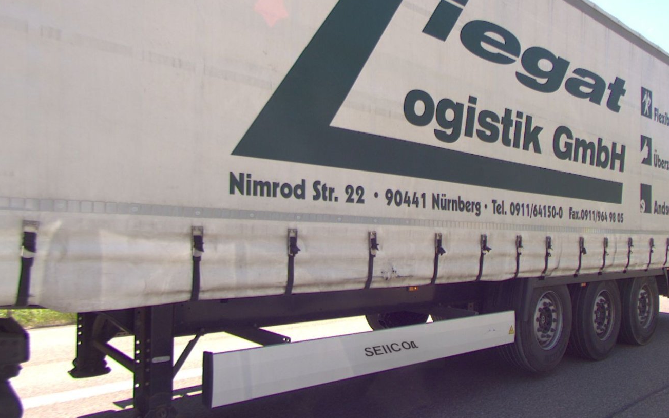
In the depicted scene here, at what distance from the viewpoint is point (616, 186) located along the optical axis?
600 cm

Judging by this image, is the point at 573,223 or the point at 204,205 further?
the point at 573,223

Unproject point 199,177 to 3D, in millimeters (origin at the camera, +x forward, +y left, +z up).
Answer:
(2961, 769, 168)

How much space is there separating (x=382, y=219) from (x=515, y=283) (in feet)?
7.42

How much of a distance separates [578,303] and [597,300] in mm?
209

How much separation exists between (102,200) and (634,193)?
6232mm

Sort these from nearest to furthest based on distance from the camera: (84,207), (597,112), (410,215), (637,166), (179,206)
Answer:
(84,207)
(179,206)
(410,215)
(597,112)
(637,166)

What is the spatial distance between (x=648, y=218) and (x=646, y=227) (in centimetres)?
12

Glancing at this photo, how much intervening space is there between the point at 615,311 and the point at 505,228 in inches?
106

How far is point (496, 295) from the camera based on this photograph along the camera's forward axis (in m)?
5.19

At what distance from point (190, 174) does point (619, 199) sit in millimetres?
5262

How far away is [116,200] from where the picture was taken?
94.9 inches

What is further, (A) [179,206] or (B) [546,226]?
(B) [546,226]

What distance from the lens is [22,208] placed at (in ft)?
7.40

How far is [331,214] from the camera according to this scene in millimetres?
3135

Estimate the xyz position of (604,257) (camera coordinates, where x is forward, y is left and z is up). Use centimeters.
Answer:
(575, -312, -53)

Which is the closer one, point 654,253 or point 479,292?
point 479,292

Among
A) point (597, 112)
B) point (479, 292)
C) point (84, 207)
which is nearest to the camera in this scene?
point (84, 207)

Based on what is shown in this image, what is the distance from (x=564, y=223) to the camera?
16.7ft

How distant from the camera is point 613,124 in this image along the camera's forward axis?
5.98 meters

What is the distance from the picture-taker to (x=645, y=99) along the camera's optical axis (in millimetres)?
6470

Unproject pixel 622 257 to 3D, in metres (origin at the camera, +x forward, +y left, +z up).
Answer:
(6.04, -3.49, -0.57)

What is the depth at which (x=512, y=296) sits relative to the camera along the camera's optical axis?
5.02 meters
